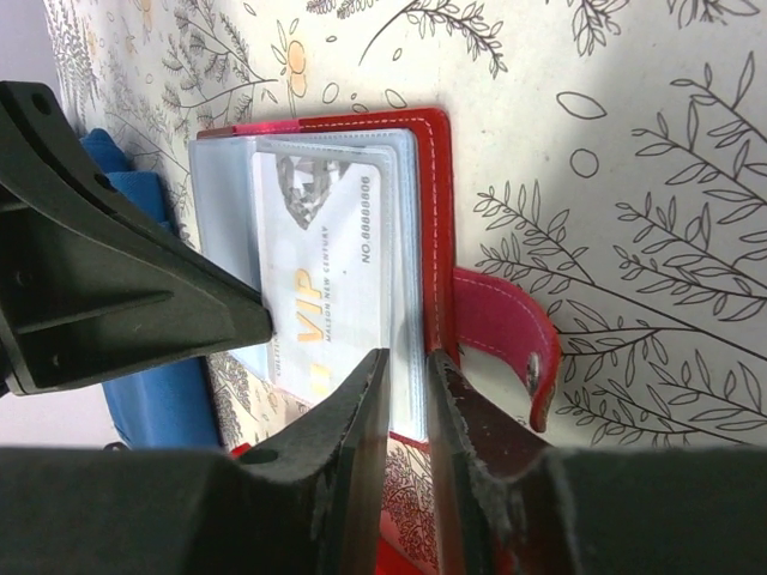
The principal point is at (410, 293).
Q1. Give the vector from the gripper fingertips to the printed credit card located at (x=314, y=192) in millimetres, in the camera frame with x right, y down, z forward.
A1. (-29, -50, 14)

